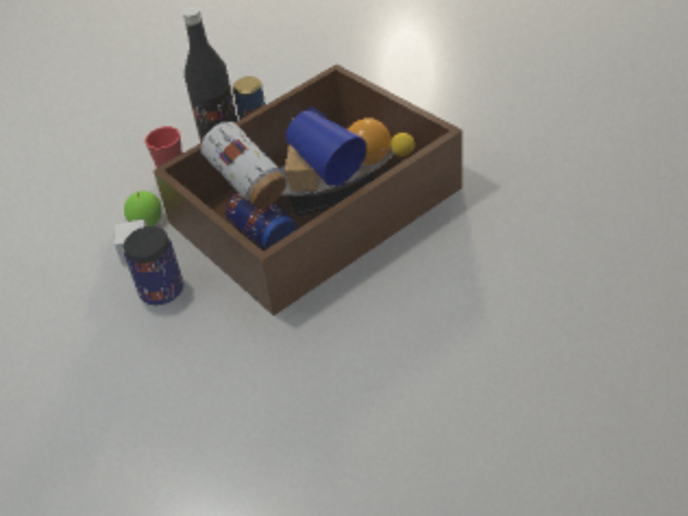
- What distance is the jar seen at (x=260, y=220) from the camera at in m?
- The depth at the jar seen at (x=260, y=220) is 1.37 metres.
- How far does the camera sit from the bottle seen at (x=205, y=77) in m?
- The bottle seen at (x=205, y=77) appears at a camera distance of 1.45 metres.
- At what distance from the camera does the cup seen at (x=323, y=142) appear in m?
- The range from the camera to the cup seen at (x=323, y=142) is 1.33 metres.
